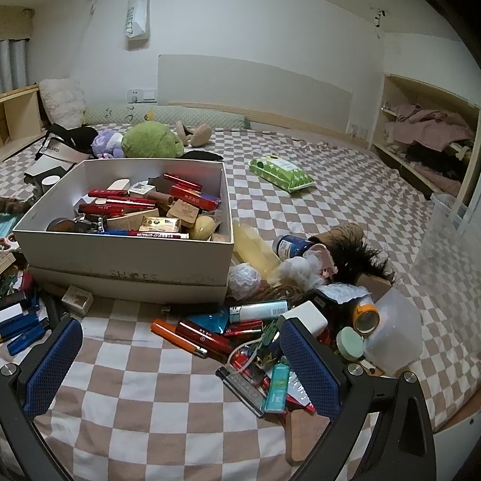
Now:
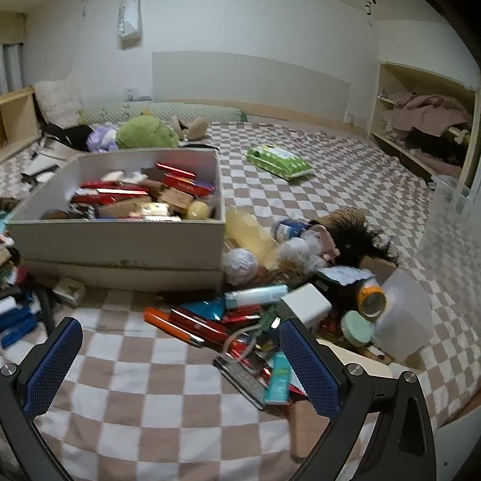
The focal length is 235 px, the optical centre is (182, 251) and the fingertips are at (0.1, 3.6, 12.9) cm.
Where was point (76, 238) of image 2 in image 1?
[85, 250]
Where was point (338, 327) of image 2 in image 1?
[333, 342]
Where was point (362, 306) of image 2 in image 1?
[357, 323]
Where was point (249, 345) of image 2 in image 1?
[250, 357]
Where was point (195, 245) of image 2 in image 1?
[202, 262]
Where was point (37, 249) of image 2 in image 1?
[45, 258]
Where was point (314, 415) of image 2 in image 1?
[311, 420]
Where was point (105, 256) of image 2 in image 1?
[113, 268]
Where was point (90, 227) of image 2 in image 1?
[99, 240]
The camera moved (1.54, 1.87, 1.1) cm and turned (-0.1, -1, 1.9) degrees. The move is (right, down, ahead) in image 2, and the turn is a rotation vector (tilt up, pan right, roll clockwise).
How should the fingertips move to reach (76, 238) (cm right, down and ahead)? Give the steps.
In image 1: (85, 250)
Lens distortion: too large to triangulate
Depth by eye: about 26.9 cm
Right of the camera: about -13.1 cm
Down from the camera: about -1.6 cm
Offset = (right, down, depth) - fingertips = (-13.1, -1.6, 26.9) - (0.1, 3.6, 12.9) = (-13.2, -5.2, 14.0) cm
Would the fingertips close on that exact spot? no
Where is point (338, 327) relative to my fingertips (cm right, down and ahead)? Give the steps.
In image 1: (333, 342)
Lens distortion: too large to triangulate
Depth by eye: about 23.6 cm
Right of the camera: about 19.6 cm
Down from the camera: about 9.5 cm
Offset = (right, down, depth) - fingertips = (19.6, 9.5, 23.6) - (0.1, 3.6, 12.9) = (19.5, 5.9, 10.7) cm
Would the fingertips close on that exact spot? no
